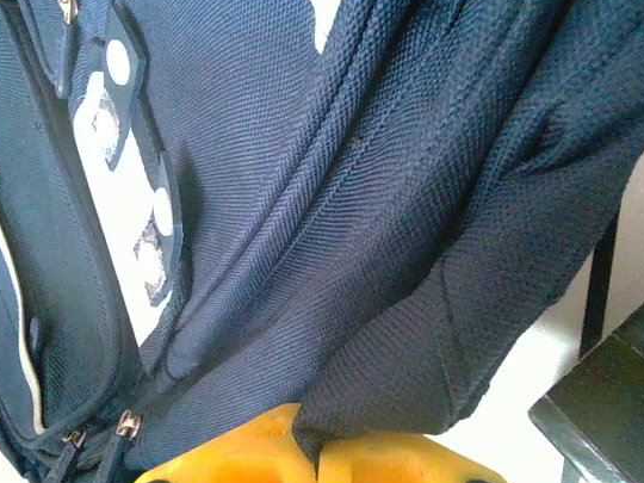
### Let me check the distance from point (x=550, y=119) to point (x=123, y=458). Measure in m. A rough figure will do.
0.19 meters.

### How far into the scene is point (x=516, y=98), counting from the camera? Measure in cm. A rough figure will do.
8 centimeters.

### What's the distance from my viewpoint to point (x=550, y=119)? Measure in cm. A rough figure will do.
7 centimeters.

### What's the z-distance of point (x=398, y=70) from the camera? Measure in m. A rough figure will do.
0.09 meters.

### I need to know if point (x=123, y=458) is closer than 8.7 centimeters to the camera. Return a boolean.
False

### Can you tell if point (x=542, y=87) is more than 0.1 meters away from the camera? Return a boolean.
False

